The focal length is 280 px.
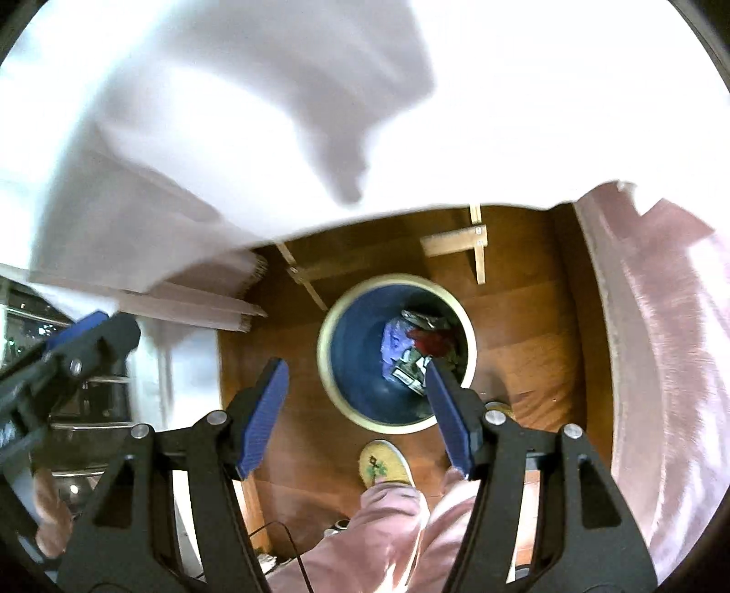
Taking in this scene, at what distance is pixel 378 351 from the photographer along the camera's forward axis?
23.51 inches

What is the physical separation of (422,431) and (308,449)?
0.312m

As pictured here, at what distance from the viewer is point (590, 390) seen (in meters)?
0.410

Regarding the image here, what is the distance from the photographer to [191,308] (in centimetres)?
56.9

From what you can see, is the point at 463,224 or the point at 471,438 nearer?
the point at 471,438

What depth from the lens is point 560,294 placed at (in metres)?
0.531

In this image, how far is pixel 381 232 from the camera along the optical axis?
755mm

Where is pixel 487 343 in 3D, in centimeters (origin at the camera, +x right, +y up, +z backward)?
(28.7, -12.3, -57.1)

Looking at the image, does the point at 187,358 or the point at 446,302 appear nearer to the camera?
the point at 446,302

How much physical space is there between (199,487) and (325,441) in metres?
0.695

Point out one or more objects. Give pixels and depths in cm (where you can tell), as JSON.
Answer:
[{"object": "bin", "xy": [328, 365], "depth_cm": 43.3}, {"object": "pink rug", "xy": [661, 342]}, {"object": "crossbar", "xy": [456, 242], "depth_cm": 49.7}, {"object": "trash", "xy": [418, 351], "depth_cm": 58.0}, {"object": "wood floor", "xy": [524, 346], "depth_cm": 54.0}]

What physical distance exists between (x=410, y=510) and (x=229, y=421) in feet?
1.751

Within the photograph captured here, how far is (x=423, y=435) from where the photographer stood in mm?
575

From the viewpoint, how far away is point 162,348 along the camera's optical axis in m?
0.558

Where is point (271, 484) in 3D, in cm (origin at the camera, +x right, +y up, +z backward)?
(-26.5, -59.1, -66.9)

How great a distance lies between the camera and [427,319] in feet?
1.910

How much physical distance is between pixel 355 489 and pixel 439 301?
53.2 centimetres

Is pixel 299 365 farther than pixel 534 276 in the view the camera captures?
Yes
